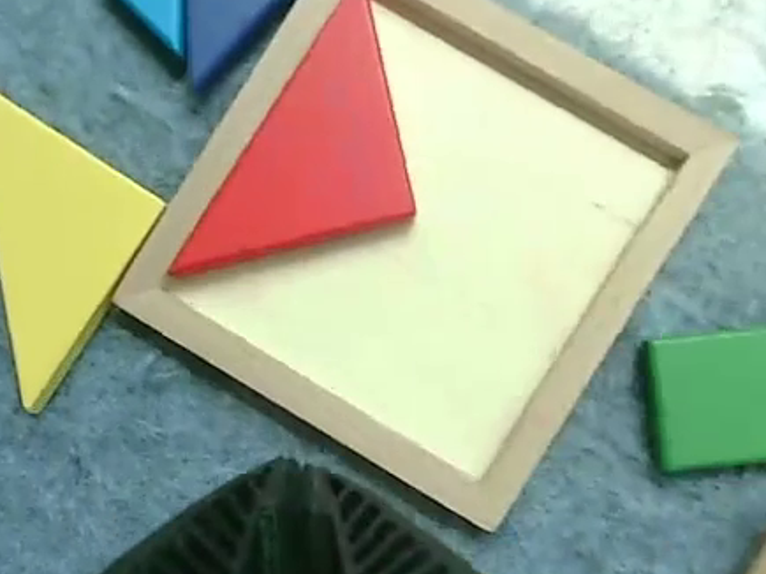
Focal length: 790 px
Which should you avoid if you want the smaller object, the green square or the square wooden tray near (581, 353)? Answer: the square wooden tray
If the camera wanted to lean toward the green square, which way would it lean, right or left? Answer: right
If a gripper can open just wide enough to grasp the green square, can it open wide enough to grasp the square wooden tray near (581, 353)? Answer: no
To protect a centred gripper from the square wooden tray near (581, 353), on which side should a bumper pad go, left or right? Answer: right
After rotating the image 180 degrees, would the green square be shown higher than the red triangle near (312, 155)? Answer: yes
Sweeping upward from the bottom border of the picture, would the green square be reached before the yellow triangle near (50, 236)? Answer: yes
